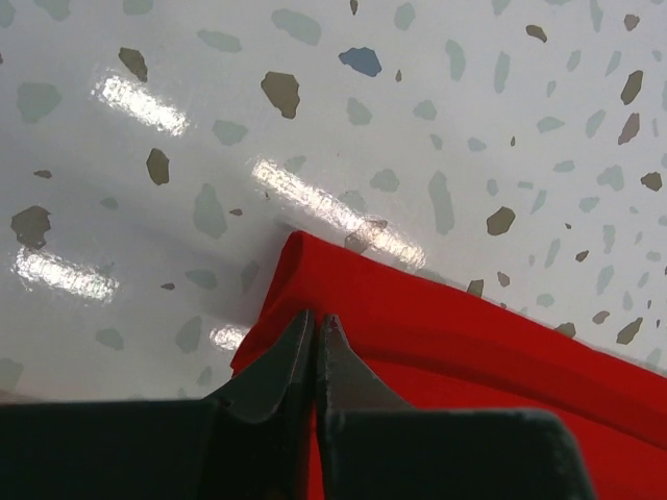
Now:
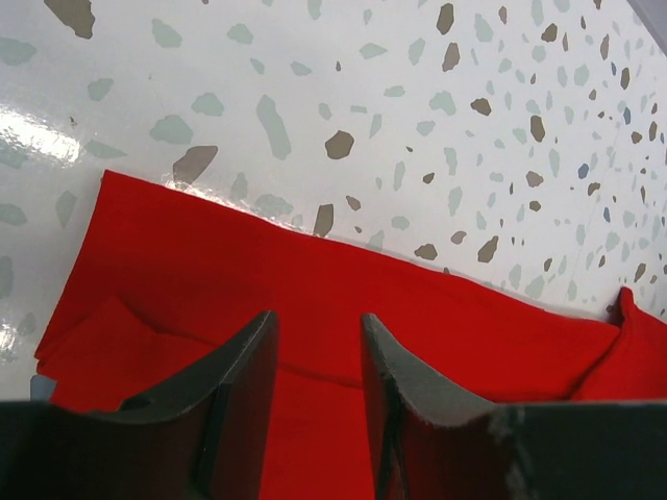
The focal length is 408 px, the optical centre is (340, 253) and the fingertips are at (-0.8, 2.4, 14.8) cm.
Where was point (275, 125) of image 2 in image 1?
[443, 201]
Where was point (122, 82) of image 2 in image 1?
[313, 160]
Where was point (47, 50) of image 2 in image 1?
[256, 131]
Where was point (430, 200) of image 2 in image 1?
[579, 278]
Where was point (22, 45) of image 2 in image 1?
[237, 126]
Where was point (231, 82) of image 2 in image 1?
[410, 158]
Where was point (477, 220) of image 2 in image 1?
[624, 300]
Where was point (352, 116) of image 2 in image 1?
[518, 192]
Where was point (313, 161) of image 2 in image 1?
[472, 237]
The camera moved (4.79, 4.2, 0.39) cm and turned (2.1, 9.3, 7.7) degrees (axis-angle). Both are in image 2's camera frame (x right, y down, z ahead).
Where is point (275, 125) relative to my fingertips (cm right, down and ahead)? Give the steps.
In image 1: (443, 201)
Lens distortion: small
Without the rotation = (443, 201) rotated by (-2.1, -9.3, -7.7) degrees = (368, 209)
Disparity in x = 368 - 275 = 93 px
Pixels from centre = 368 - 340 = 28 px
Depth = (focal length * move right - pixels from centre * move ahead) / disparity = (408 * 4.79 - 28 * 0.39) / 93 = (1954.32 - 10.92) / 93 = 1943.4 / 93 = 20.9 cm
Right of the camera = (x - centre x) * depth / focal length = (275 - 340) * 20.9 / 408 = -3.3 cm
Down from the camera = (y - centre y) * depth / focal length = (125 - 253) * 20.9 / 408 = -6.6 cm
Offset = (right, down, depth) - fingertips = (-3.3, -6.6, 20.9) - (-0.8, 2.4, 14.8) = (-2.5, -9.0, 6.1) cm
Between the fingers? no
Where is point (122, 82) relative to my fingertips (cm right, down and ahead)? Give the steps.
In image 1: (313, 160)
Lens distortion: small
Without the rotation = (313, 160) rotated by (-2.1, -9.3, -7.7) degrees = (234, 182)
Disparity in x = 234 - 122 = 112 px
Pixels from centre = 234 - 340 = -106 px
Depth = (focal length * move right - pixels from centre * move ahead) / disparity = (408 * 4.79 - (-106) * 0.39) / 112 = (1954.32 - (-41.34)) / 112 = 1995.66 / 112 = 17.8 cm
Right of the camera: about -9.6 cm
Down from the camera: about -7.6 cm
Offset = (right, down, depth) - fingertips = (-9.6, -7.6, 17.8) - (-0.8, 2.4, 14.8) = (-8.8, -10.0, 3.0) cm
Between the fingers? no
